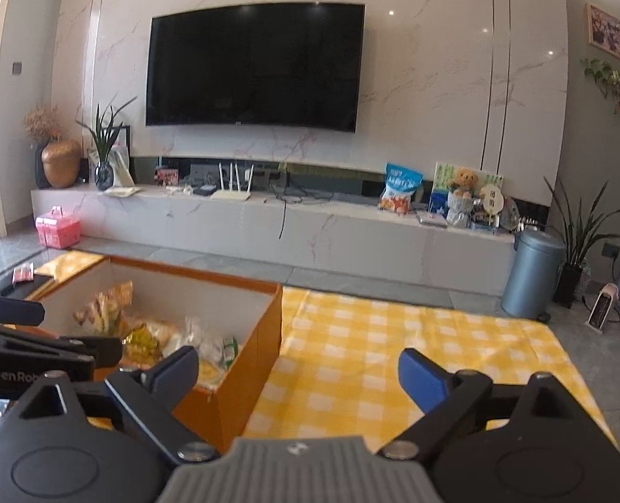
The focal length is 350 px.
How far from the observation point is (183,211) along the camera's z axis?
1.74m

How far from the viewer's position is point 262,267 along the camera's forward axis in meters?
1.70

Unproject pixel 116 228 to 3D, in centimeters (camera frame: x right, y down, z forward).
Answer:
(-116.2, -15.1, 185.3)

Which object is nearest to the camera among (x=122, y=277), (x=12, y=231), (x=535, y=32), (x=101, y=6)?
(x=122, y=277)

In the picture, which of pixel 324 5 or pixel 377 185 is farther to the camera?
pixel 377 185

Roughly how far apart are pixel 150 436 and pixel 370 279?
1.65 metres

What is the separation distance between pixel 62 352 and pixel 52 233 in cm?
211.9

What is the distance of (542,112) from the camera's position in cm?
145.1

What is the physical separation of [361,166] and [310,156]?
0.883 ft

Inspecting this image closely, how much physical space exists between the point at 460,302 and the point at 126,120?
7.182 ft

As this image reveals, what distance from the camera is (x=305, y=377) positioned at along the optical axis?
44.2 centimetres

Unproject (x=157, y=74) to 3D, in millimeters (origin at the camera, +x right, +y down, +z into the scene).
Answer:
(-849, -1015, 1647)

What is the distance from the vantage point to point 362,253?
1649 mm

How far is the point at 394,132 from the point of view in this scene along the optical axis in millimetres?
1662

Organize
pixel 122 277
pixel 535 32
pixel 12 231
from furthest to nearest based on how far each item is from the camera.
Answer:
pixel 12 231 → pixel 535 32 → pixel 122 277

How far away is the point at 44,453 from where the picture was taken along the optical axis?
0.139 feet

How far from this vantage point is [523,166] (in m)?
1.58

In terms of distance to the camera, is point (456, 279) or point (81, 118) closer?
point (456, 279)

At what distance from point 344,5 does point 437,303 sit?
4.888 feet

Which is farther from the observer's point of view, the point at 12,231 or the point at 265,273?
the point at 12,231

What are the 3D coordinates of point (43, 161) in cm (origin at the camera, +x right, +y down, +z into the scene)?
(-180.2, -64.2, 178.8)

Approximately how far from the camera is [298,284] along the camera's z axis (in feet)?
5.13

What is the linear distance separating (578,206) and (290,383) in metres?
2.01
